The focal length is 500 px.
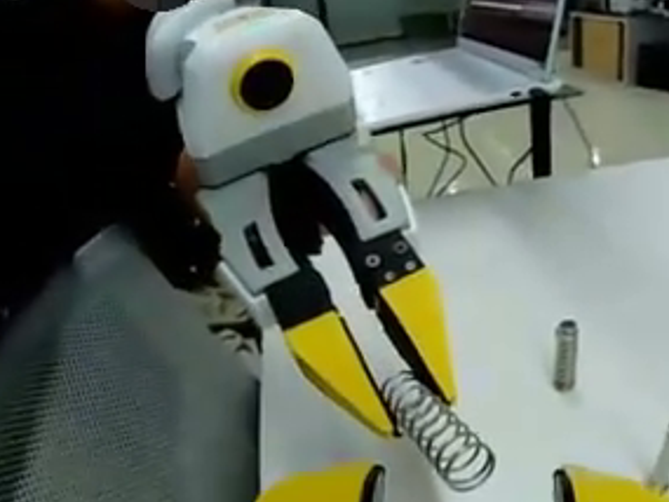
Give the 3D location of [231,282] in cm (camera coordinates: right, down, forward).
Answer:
(-4.2, 1.2, 19.8)

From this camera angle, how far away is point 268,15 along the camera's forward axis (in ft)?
0.62

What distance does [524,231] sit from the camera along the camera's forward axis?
0.53 m

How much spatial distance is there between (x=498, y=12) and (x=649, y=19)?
4561 millimetres

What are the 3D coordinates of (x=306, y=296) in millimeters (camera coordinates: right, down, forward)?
(-11, 17, 184)

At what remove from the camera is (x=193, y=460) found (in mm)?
309

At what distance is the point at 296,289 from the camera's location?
18.7 centimetres

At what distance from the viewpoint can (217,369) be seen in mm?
382

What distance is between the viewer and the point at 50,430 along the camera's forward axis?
0.745 ft

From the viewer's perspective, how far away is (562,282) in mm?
437

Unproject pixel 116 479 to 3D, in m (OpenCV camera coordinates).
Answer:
(-0.134, 0.127, 0.247)

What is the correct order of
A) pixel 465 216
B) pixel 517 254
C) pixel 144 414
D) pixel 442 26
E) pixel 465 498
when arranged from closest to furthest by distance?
1. pixel 465 498
2. pixel 144 414
3. pixel 517 254
4. pixel 465 216
5. pixel 442 26

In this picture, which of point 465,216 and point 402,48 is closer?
point 465,216

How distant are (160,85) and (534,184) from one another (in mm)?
568

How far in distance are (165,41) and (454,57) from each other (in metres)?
0.66

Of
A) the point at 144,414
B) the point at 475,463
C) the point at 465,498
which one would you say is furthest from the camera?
the point at 144,414

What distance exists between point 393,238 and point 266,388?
0.805 ft

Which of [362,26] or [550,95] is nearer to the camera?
[550,95]

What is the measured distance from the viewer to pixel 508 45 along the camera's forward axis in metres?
0.61

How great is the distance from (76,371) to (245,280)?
0.520 feet

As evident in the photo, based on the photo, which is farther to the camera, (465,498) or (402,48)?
(402,48)

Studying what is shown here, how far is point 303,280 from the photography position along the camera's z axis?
0.19 metres
